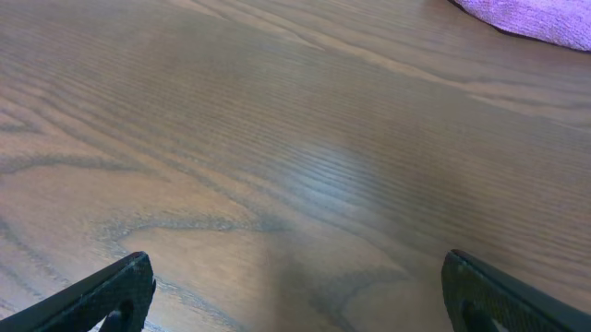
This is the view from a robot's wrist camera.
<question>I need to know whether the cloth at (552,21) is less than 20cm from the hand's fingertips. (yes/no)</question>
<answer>no</answer>
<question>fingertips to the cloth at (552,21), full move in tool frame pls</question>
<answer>26.7cm to the right; 7.8cm up; 27.1cm forward</answer>
